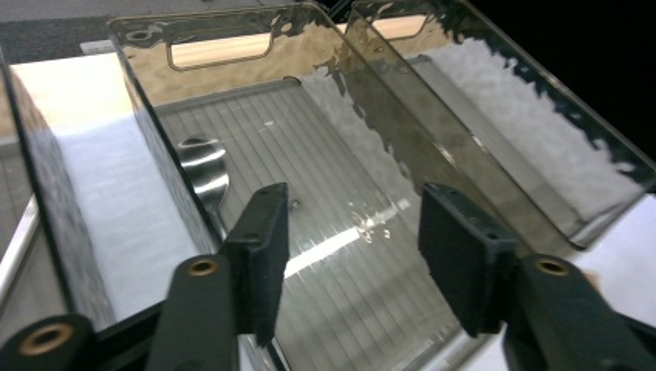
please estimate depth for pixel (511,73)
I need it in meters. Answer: 0.343m
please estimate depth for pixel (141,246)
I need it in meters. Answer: 0.209m
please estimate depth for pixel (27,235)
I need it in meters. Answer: 0.186m
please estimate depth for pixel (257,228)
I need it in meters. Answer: 0.078m
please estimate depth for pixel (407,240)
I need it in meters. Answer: 0.261m
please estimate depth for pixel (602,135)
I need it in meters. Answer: 0.294m
